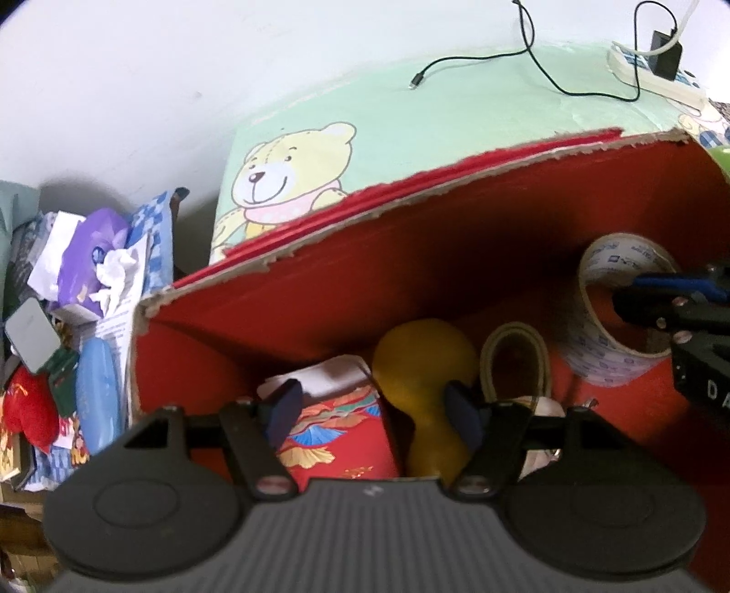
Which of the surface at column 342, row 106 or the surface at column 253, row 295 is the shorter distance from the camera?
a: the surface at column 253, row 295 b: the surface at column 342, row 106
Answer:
a
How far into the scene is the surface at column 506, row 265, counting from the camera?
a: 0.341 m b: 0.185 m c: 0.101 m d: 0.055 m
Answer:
b
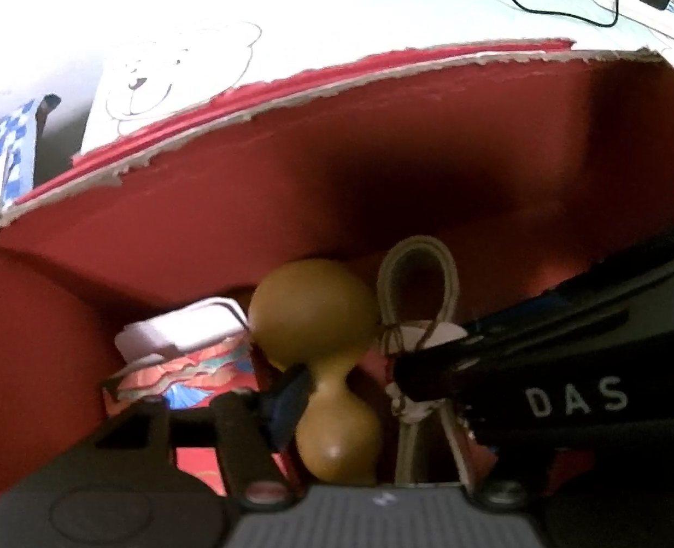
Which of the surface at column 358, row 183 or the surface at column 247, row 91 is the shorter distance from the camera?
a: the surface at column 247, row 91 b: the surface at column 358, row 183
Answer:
a
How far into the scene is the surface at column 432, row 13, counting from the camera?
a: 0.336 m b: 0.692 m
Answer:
a
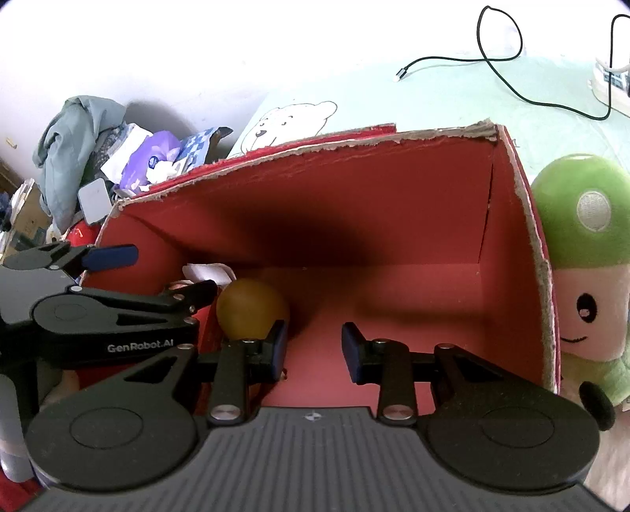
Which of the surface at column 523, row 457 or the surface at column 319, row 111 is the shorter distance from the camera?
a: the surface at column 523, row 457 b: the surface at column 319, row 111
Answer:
a
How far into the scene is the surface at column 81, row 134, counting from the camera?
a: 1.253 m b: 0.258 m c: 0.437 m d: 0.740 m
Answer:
c
